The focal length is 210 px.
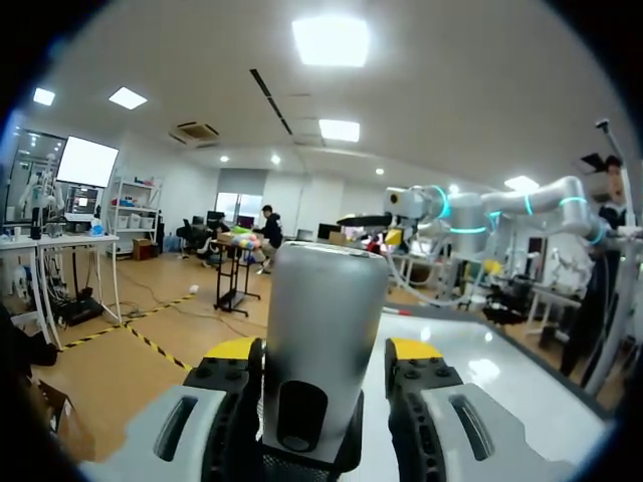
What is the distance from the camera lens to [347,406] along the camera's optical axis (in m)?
0.072

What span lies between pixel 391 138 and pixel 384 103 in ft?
2.966

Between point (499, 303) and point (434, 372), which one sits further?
point (499, 303)

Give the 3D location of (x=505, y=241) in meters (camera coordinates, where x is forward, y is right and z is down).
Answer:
(3.803, 4.336, -0.170)

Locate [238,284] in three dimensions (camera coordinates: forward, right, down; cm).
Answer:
(298.0, -132.2, 54.5)

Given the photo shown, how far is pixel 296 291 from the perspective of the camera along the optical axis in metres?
0.075

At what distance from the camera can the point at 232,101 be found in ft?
7.332

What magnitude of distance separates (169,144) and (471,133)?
5.774 m

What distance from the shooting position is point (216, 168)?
16.772ft

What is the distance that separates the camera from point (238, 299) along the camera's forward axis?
2432 millimetres

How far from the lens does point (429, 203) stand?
0.494 meters

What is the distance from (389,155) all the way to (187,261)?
446.9 centimetres

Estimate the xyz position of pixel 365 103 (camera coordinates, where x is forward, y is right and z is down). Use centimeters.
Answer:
(218.3, 48.1, -180.6)

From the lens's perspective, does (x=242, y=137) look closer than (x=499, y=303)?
No

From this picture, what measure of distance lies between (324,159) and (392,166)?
139.5 cm

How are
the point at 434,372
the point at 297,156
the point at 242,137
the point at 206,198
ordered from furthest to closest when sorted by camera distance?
the point at 206,198 → the point at 297,156 → the point at 242,137 → the point at 434,372

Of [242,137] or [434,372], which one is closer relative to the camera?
[434,372]

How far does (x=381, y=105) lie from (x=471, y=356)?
2.733 metres

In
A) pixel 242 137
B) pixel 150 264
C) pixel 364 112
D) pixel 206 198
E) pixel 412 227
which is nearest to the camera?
pixel 412 227

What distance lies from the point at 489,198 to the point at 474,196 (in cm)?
32.1

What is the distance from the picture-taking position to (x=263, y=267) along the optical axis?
4.107 m

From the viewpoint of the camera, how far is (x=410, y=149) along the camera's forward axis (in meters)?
3.131

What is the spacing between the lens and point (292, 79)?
183.2 centimetres
